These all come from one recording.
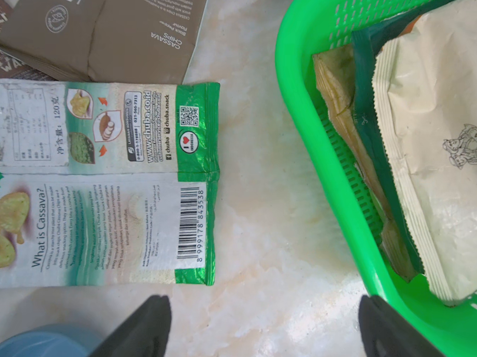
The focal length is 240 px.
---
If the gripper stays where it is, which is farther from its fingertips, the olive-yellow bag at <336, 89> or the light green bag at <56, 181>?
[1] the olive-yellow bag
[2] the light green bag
2
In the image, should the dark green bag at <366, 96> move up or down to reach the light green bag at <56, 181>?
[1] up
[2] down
2
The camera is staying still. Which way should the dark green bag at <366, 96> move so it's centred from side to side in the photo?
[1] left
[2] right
1
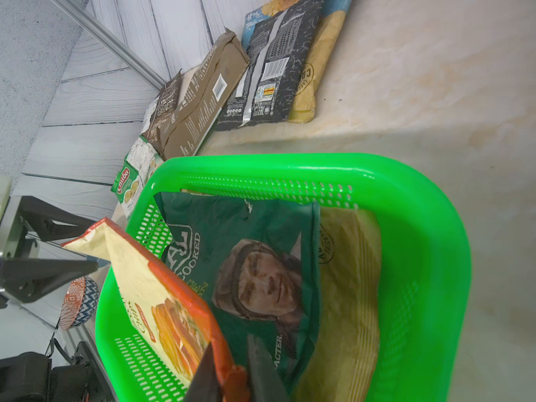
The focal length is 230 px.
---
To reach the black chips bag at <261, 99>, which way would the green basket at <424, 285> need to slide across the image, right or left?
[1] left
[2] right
1
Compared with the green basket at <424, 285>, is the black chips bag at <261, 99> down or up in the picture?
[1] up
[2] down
1
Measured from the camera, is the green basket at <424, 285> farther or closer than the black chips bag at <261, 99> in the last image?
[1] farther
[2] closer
2
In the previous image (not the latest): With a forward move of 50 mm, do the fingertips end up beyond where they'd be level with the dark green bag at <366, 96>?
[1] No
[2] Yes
1
